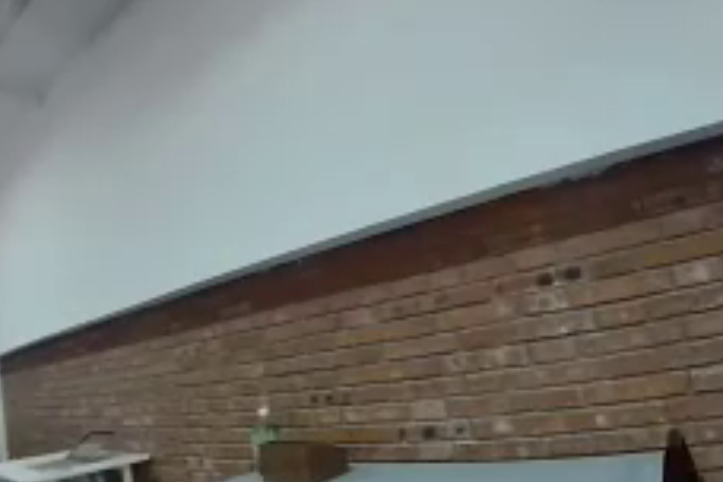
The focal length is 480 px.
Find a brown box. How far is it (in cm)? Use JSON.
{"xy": [296, 464], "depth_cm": 120.9}
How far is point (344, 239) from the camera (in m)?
1.354
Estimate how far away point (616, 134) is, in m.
0.924
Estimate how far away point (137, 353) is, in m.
2.144
